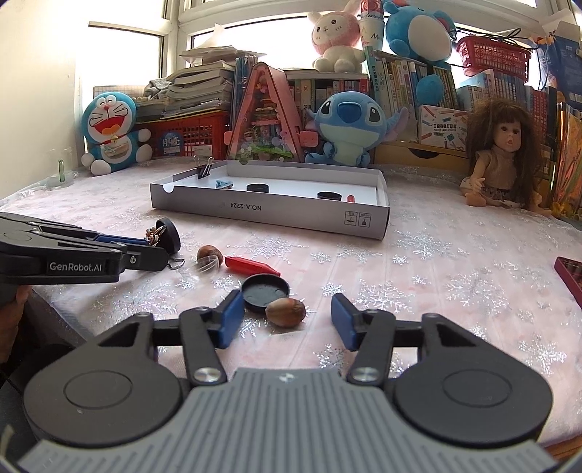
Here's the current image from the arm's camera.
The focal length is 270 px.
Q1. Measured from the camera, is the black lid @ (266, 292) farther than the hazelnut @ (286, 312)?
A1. yes

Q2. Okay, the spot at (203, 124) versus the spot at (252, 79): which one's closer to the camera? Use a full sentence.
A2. The spot at (203, 124) and the spot at (252, 79) differ in depth, and the closer of them is the spot at (252, 79).

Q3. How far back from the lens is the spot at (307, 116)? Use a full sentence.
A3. The spot at (307, 116) is at a depth of 60.8 centimeters.

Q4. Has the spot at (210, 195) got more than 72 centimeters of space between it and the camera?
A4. no

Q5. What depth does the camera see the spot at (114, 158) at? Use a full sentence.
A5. From where the picture was taken, the spot at (114, 158) is about 64.6 centimeters away.

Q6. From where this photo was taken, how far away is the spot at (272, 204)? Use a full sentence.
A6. The camera sees the spot at (272, 204) at a depth of 28.8 centimeters.

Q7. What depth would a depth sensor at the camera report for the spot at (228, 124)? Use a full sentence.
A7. Measured from the camera, the spot at (228, 124) is 68.4 centimeters away.

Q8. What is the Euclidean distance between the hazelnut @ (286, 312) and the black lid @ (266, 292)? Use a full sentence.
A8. Between the hazelnut @ (286, 312) and the black lid @ (266, 292), the distance is 3.0 centimeters.

